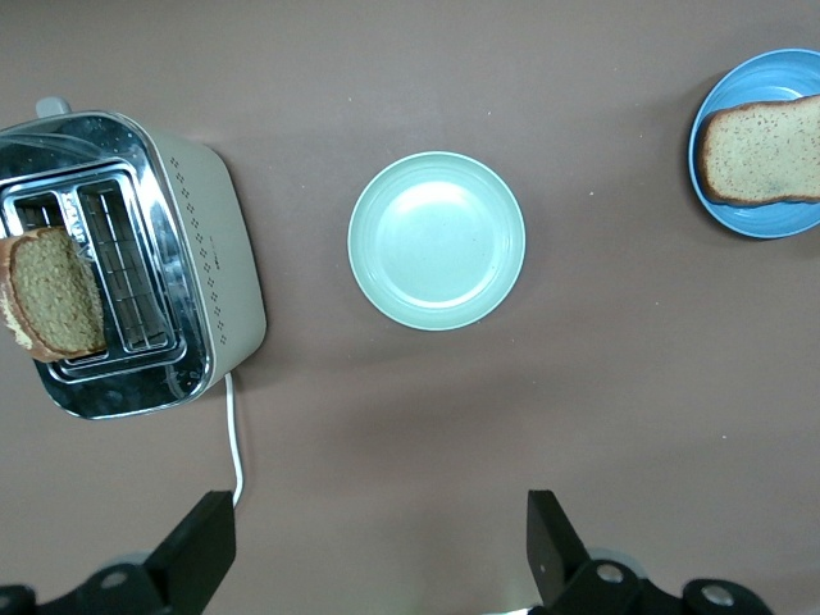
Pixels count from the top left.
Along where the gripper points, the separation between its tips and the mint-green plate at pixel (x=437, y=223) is 16 inches.
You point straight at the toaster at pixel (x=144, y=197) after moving 8 inches to the left and 5 inches up.
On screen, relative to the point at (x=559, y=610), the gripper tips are higher.
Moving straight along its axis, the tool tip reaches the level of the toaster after 10 inches.
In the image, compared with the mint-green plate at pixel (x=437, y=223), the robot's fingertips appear lower.
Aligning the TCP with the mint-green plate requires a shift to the right.
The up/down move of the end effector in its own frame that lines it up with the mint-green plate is 5 inches up.
